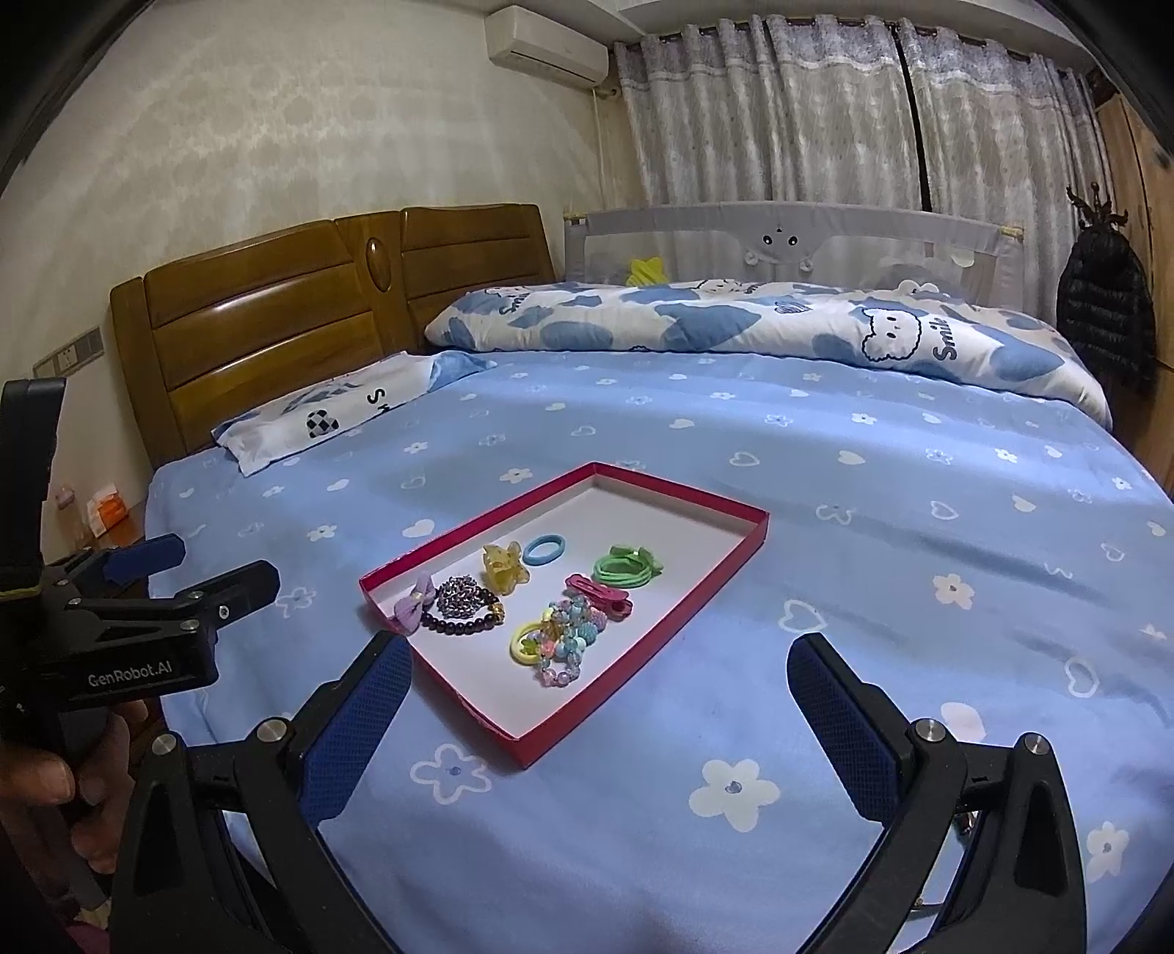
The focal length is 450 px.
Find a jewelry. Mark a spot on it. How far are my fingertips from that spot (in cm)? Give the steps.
Where the fingertips would meet: pixel (599, 627), depth ≈ 12.9 cm
Jewelry: pixel (625, 568), depth ≈ 36.3 cm
Forward = object depth - fingertip depth = 36.3 - 12.9 = 23.4 cm
Right of the fingertips ≈ 2.3 cm
Down from the fingertips ≈ 1.7 cm
Total distance = √(forward² + right² + down²) = √(23.4² + 2.3² + 1.7²) = 23.6 cm
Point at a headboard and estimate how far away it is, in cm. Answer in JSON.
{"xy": [246, 356], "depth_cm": 93.3}
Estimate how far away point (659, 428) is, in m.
0.641
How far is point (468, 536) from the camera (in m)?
0.404
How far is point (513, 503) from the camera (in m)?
0.435
